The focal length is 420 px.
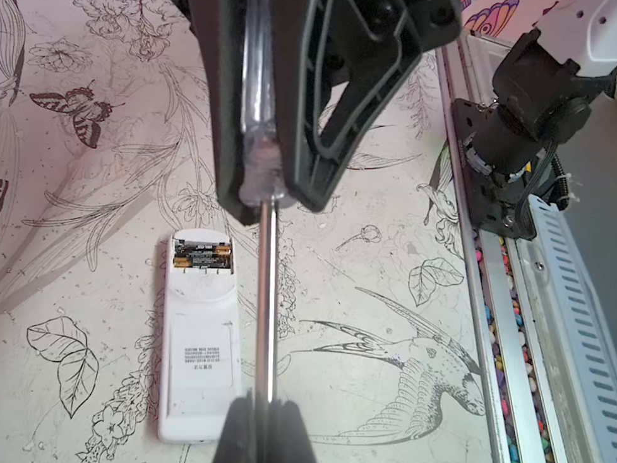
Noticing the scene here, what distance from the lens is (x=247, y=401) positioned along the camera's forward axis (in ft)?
0.307

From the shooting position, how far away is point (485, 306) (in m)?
0.426

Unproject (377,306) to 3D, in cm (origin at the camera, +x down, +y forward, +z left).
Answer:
(5.9, 38.6, -5.7)

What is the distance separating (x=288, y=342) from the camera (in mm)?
344

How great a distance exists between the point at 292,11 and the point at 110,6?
50.7 cm

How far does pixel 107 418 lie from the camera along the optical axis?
27.8cm

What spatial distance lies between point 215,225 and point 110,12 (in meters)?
0.318

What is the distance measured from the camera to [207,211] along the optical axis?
382mm

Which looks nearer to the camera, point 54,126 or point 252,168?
point 252,168

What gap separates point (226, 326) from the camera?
0.317 meters

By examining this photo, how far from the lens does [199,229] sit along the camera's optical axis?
1.151 ft

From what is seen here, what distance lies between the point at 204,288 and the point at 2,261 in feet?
0.501

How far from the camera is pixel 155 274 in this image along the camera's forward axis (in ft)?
1.103

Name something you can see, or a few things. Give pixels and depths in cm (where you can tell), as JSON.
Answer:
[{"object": "screwdriver", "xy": [266, 305]}, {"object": "face-down remote", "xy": [199, 351], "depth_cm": 30.1}]

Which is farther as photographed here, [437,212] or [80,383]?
[437,212]

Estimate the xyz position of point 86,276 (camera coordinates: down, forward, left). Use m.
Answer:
(0.032, 0.317, 0.172)

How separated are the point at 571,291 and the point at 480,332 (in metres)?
0.123

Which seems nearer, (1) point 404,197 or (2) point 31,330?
(2) point 31,330
